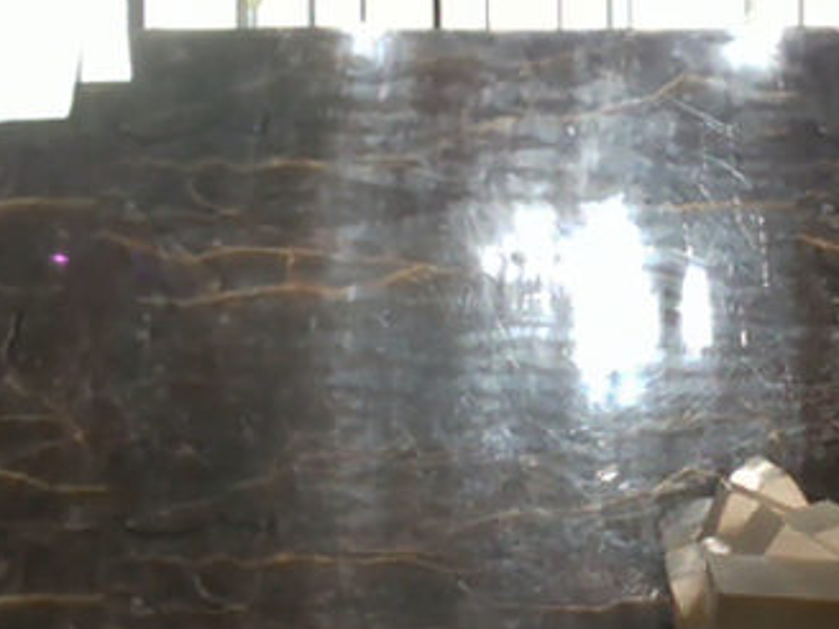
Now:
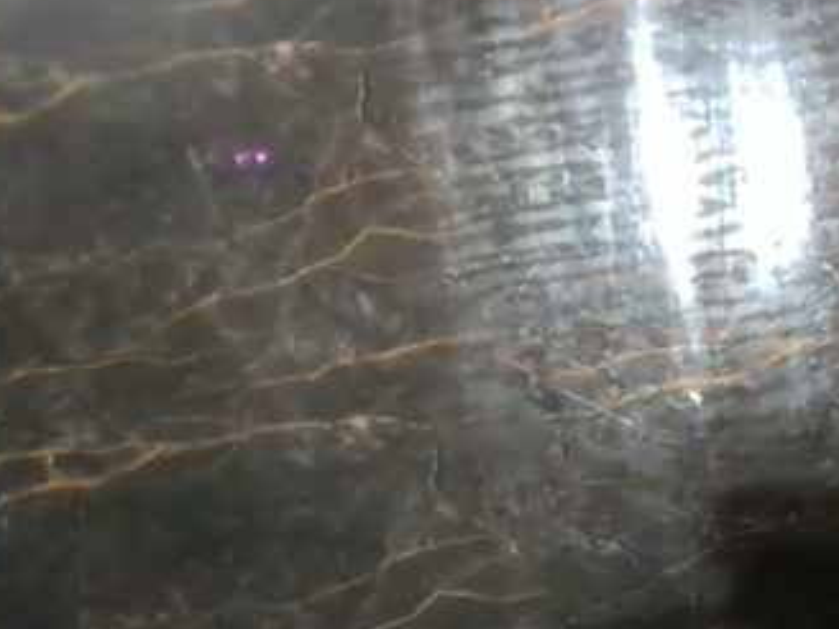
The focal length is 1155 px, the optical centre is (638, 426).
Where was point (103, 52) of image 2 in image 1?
out of view
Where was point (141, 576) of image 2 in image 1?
out of view
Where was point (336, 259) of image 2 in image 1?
out of view
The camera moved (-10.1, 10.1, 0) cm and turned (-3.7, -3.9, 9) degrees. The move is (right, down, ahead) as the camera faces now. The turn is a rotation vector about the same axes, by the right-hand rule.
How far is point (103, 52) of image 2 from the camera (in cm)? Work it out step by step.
In image 1: out of view, so can't triangulate
Depth ≈ 45.1 cm
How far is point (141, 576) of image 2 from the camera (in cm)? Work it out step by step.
In image 1: out of view, so can't triangulate
Depth ≈ 47.1 cm
